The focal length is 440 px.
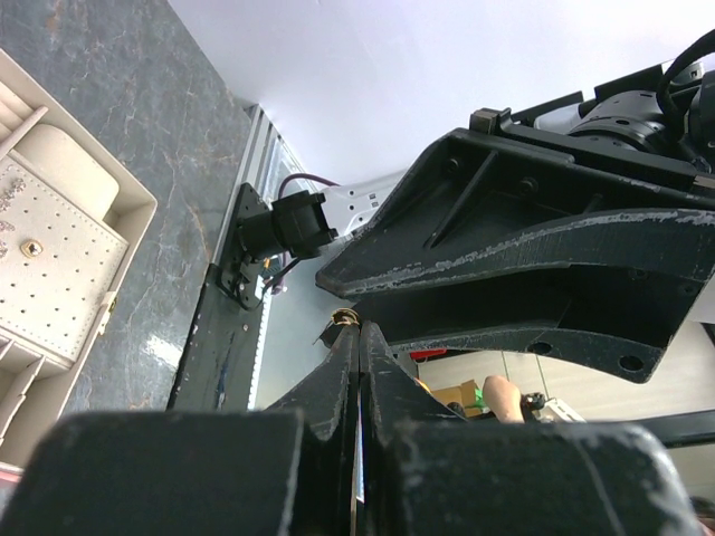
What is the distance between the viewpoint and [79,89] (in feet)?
1.425

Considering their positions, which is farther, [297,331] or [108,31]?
[297,331]

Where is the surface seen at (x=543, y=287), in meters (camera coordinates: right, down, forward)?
(0.072, 0.007, 0.175)

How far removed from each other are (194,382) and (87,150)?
0.857ft

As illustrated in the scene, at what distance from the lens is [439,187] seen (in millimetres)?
169

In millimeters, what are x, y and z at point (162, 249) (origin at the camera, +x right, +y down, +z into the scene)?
(-225, -22, 486)

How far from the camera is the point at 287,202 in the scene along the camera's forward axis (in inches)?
22.59

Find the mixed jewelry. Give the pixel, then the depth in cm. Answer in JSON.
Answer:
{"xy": [29, 248], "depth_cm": 27.1}

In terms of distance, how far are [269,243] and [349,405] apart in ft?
1.787

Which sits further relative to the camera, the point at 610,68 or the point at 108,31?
the point at 610,68

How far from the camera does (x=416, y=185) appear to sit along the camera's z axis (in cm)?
16.4

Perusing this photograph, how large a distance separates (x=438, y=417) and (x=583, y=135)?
0.625 ft

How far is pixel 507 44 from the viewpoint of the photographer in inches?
28.08

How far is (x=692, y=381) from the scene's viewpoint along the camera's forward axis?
10.263ft

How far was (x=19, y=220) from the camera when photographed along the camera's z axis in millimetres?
272

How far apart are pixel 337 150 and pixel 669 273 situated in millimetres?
809

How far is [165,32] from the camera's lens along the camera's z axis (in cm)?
59.5

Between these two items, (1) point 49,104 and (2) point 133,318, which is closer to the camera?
(1) point 49,104
